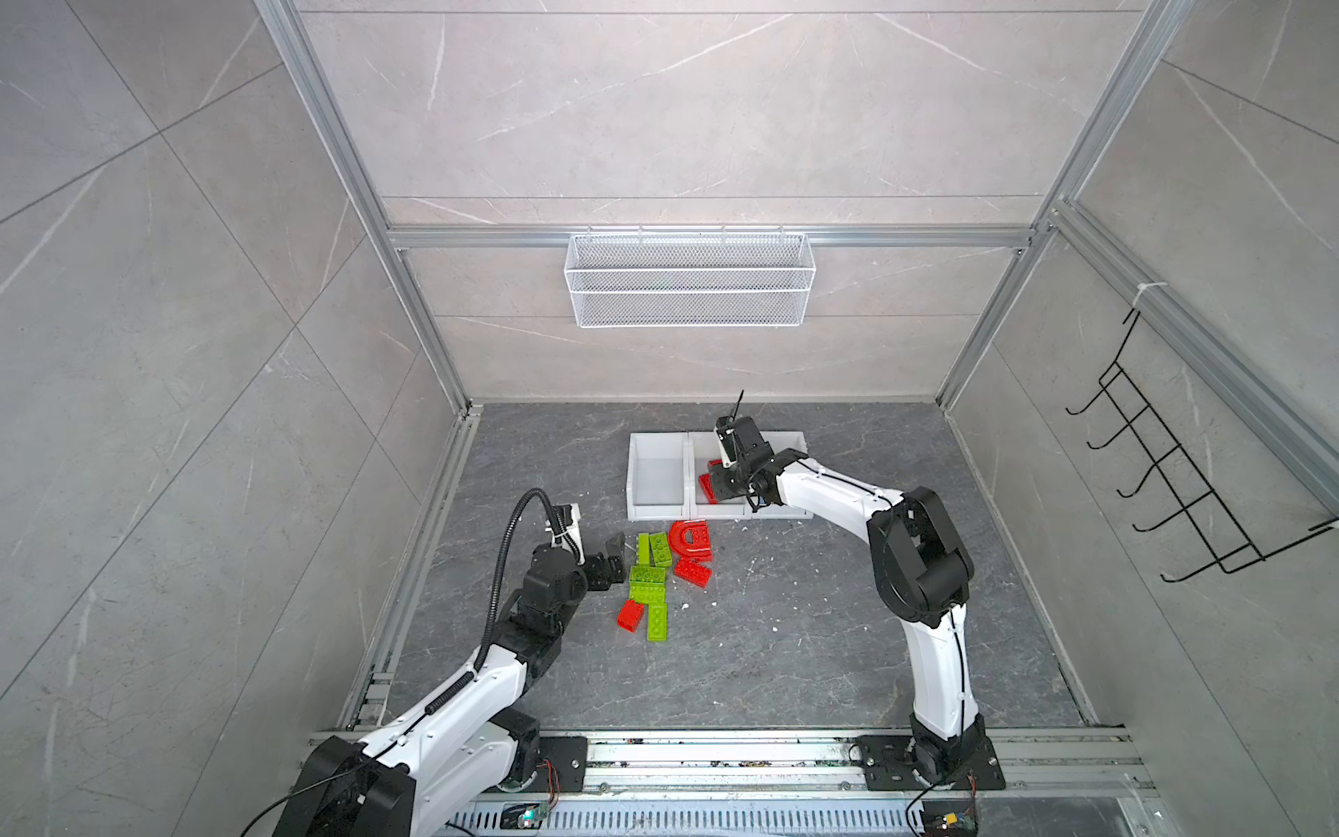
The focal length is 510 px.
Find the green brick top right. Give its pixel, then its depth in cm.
(658, 543), 97.2 cm
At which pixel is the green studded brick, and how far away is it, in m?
(642, 593), 0.917 m
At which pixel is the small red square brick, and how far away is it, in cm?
(628, 617), 88.8 cm
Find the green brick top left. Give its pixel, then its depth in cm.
(643, 540), 96.2 cm
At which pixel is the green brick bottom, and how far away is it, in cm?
(657, 615), 89.2 cm
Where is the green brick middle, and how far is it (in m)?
(639, 573), 0.931 m
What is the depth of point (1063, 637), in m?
0.917
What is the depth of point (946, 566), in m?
0.566
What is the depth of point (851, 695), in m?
0.815
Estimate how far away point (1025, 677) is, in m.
0.835
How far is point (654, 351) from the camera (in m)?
1.167
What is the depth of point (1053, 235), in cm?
92.7
